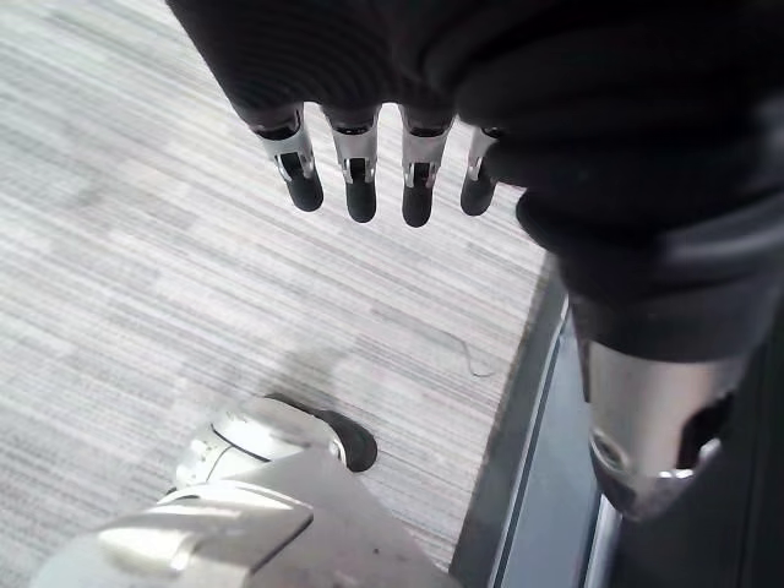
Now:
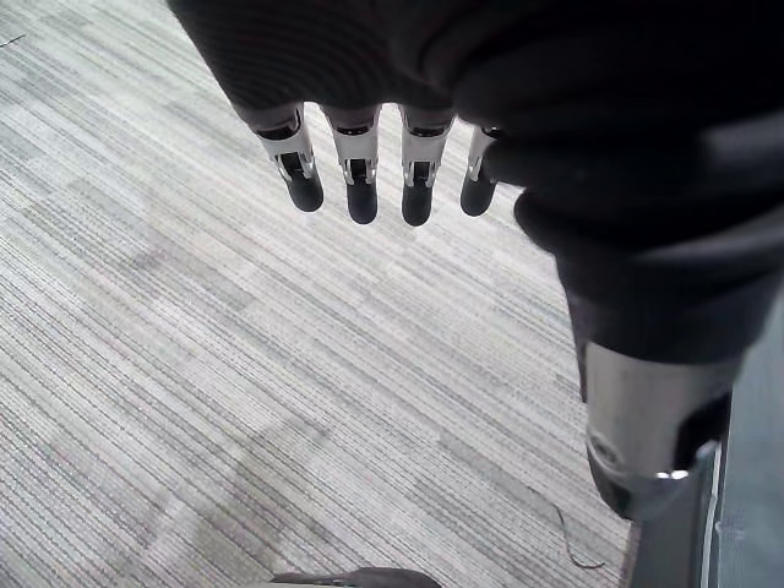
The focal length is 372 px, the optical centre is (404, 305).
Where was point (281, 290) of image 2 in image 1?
[218, 205]
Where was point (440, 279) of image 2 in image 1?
hidden
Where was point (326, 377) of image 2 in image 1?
[274, 275]
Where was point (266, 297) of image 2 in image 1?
[206, 213]
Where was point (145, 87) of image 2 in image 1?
[23, 1]
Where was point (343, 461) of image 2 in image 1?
[299, 334]
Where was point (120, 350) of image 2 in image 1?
[98, 279]
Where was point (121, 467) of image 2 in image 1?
[133, 363]
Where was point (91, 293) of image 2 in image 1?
[53, 235]
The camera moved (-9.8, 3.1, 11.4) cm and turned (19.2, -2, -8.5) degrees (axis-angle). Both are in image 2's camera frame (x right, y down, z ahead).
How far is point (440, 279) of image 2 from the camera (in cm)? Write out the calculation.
Match in image 1: hidden, so can't triangulate
Estimated depth ≈ 68.2 cm
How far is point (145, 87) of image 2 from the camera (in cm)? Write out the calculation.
Match in image 1: (23, 1)
Lens distortion: too large to triangulate
Estimated depth ≈ 81.4 cm
